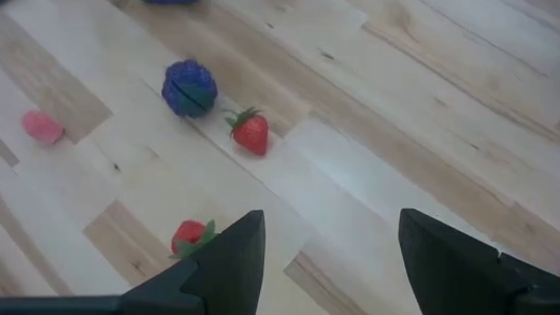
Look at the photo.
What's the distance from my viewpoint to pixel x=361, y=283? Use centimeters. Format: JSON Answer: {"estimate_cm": 28.2}
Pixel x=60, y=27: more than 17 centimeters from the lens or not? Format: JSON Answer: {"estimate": true}
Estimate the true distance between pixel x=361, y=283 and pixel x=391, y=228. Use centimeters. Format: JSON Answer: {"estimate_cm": 5.4}
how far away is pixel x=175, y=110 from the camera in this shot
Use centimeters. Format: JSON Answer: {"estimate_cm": 32.1}
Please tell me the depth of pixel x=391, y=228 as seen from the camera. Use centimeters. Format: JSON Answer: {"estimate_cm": 29.8}
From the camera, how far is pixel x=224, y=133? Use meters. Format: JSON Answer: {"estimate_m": 0.340}
